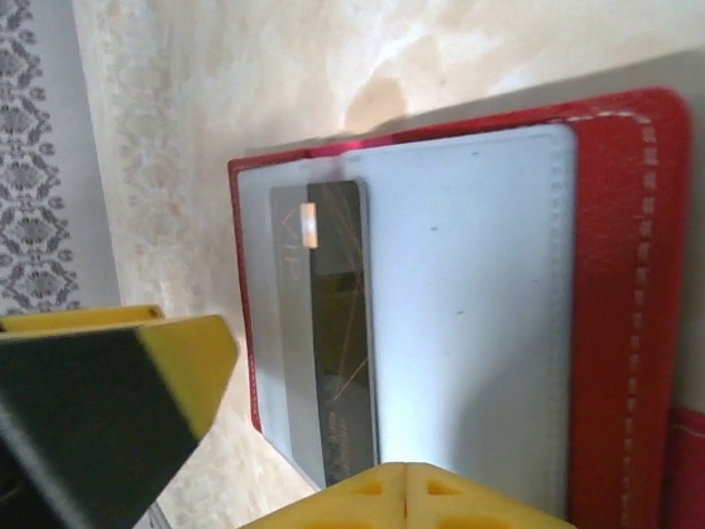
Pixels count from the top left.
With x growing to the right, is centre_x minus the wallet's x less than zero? Yes
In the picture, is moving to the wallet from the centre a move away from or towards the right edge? Towards
